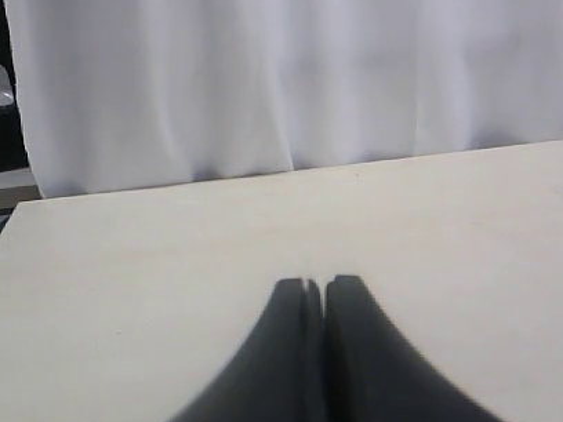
1. Which is nearer to us in this shot, the spot at pixel x=427, y=68 or the spot at pixel x=214, y=262?
The spot at pixel x=214, y=262.
2. how far is it the spot at pixel x=214, y=262 to the spot at pixel x=282, y=191
0.134 m.
3. Is the spot at pixel x=389, y=94 in front of the spot at pixel x=17, y=388, as seen from the camera? Write 1 for yes and 0 for no.
0
4. Tell me how far into the scene the spot at pixel x=338, y=117 sits, measured from the camera.
0.683 m.
5. Of the spot at pixel x=468, y=237 and the spot at pixel x=282, y=191, which is a longer way from the camera?
The spot at pixel x=282, y=191.
6. If you measured straight from the spot at pixel x=389, y=94 to the spot at pixel x=17, y=388 with a ruler, what would you get?
0.426 m.
7. How far apart, point to point, are the spot at pixel x=338, y=117 and the spot at pixel x=468, y=237?
0.198 m.
